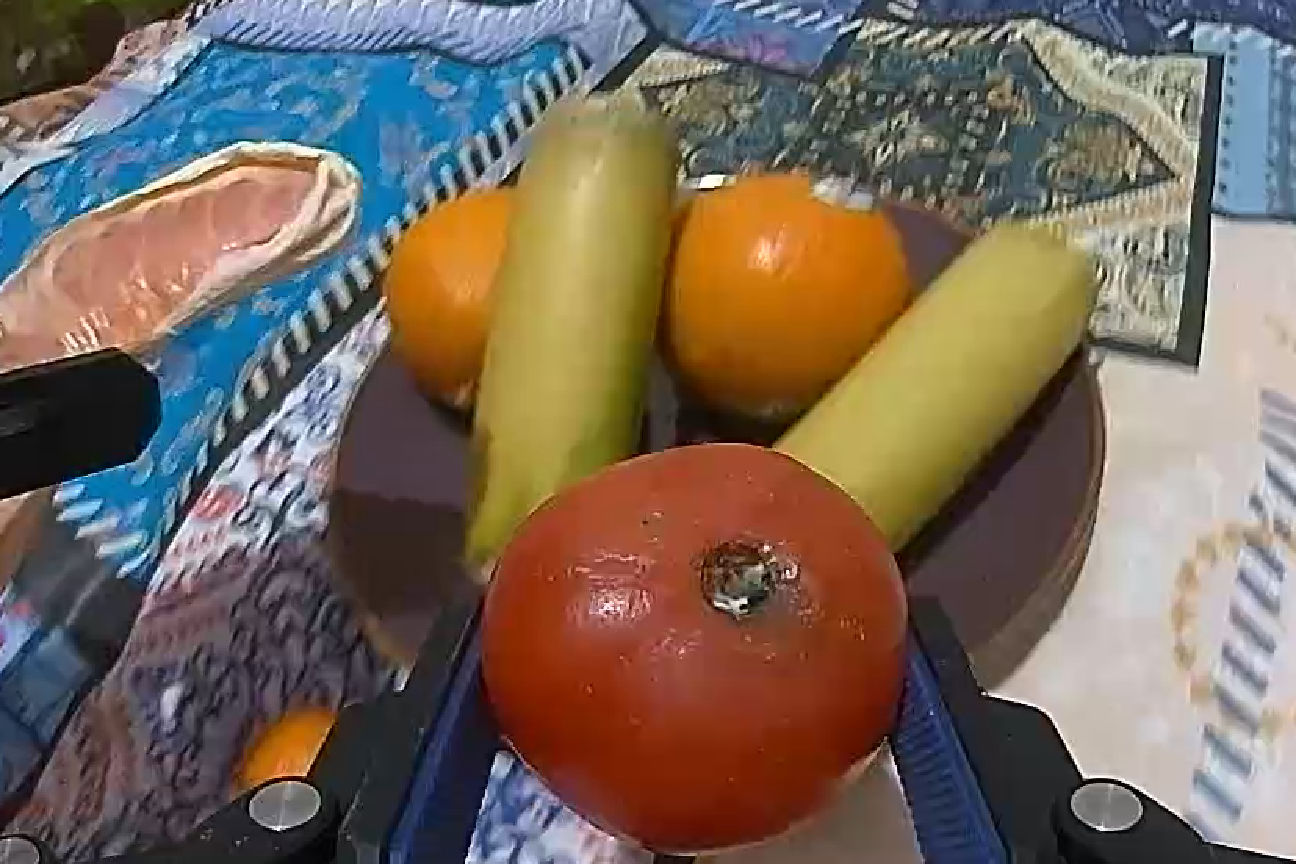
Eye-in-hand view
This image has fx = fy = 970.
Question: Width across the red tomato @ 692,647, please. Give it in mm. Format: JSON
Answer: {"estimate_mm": 43}

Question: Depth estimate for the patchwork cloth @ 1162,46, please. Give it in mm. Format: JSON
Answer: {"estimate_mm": 354}

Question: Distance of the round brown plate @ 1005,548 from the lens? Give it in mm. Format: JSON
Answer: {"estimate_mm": 198}

